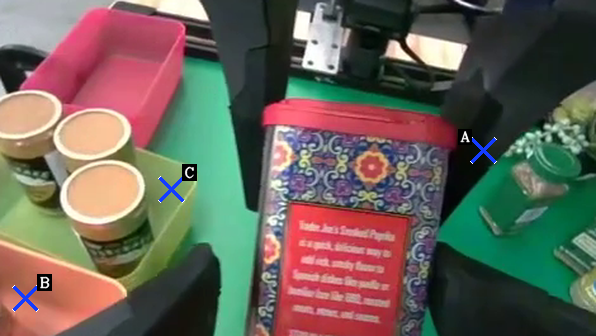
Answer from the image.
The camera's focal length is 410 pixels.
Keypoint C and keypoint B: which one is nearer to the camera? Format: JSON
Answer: {"value": "keypoint B"}
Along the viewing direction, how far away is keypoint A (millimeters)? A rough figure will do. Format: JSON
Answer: {"value_mm": 105}
